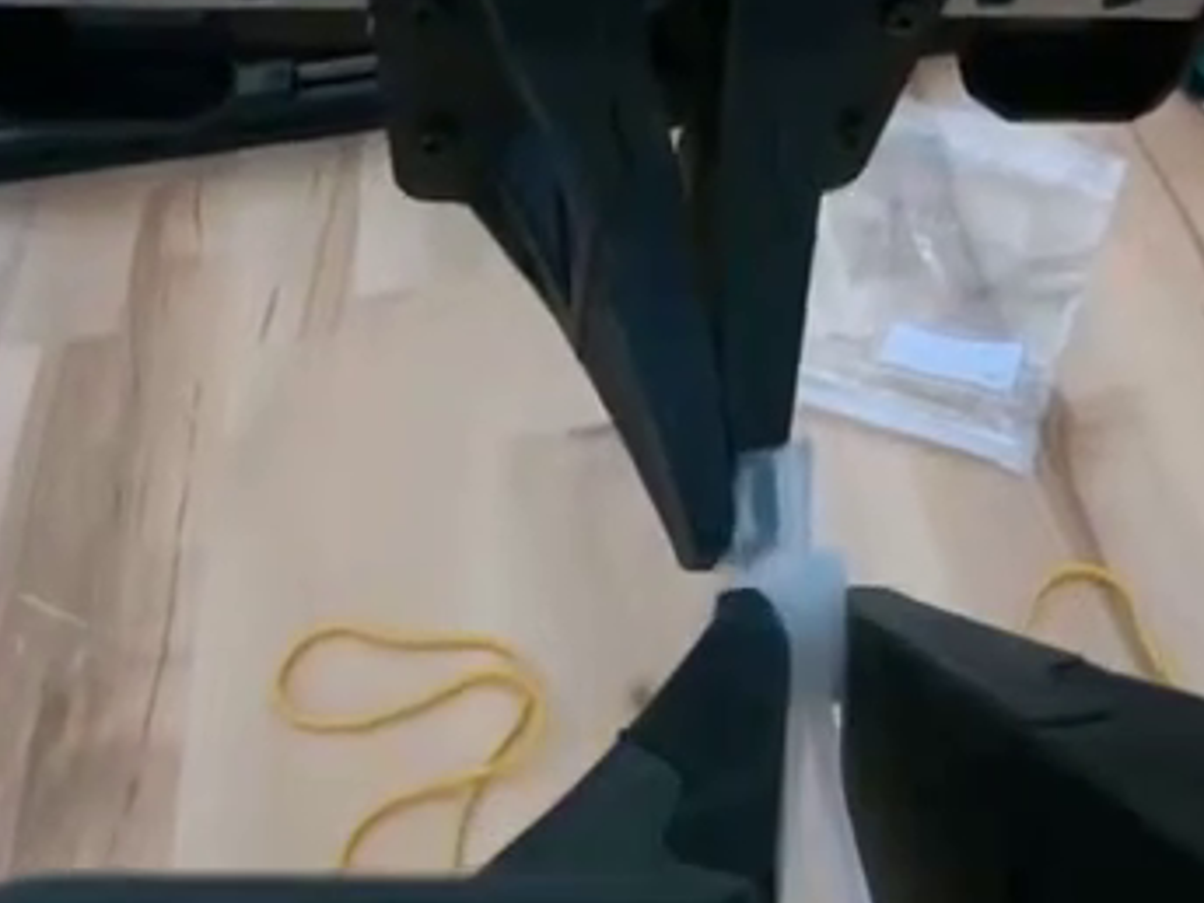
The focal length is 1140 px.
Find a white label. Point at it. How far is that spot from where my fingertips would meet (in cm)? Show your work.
Where the fingertips would meet: pixel (800, 631), depth ≈ 10.9 cm
White label: pixel (946, 358), depth ≈ 38.2 cm
Ahead = object depth - fingertip depth = 38.2 - 10.9 = 27.3 cm
Right of the fingertips ≈ 7.6 cm
Down from the fingertips ≈ -4.5 cm
Straight-line distance = sqrt(ahead^2 + right^2 + down^2) = sqrt(27.3^2 + 7.6^2 + (-4.5)^2) = 28.7 cm
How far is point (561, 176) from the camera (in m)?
0.128
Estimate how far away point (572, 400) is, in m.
0.381
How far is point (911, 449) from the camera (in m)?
0.362
